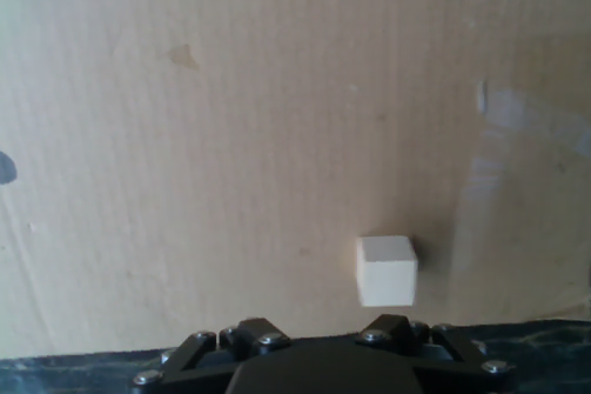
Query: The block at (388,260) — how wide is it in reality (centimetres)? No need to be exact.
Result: Roughly 3 centimetres.
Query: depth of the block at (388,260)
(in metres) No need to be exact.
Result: Roughly 0.30 metres.
